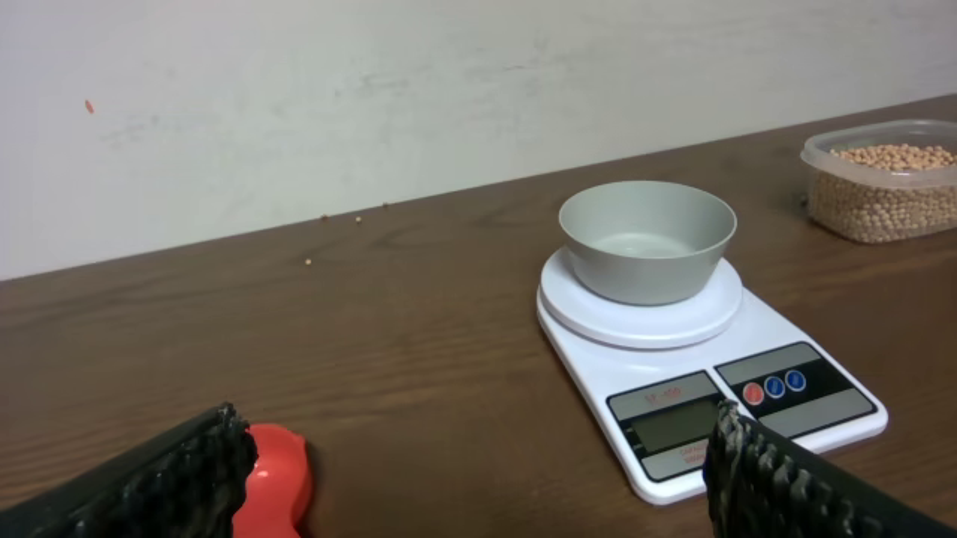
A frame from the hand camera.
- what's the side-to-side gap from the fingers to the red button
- 15.9 centimeters to the right
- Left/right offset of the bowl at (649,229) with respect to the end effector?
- 13.5 centimeters to the right
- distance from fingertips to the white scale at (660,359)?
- around 24.0 centimeters
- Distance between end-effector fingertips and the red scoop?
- around 20.2 centimeters
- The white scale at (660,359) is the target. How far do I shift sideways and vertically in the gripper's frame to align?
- 11.2 centimeters to the right / 11.4 centimeters down
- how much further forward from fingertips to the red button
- around 15.3 centimeters
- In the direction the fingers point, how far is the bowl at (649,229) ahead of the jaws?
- around 29.8 centimeters
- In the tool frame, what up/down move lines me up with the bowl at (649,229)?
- 7.2 centimeters down
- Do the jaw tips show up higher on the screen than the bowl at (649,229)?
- no
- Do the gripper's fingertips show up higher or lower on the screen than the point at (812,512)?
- higher
